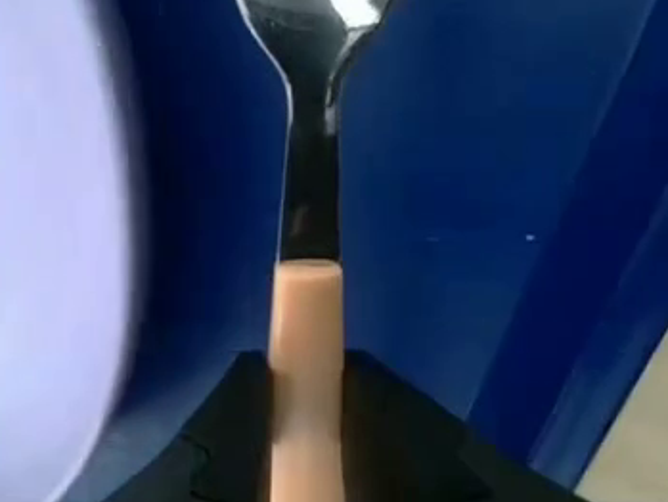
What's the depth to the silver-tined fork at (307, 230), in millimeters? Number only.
99
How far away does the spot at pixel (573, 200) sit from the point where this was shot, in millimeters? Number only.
132
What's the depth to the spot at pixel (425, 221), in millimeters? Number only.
143
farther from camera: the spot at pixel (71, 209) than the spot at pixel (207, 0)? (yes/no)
yes
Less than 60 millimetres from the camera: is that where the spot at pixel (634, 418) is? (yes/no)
no
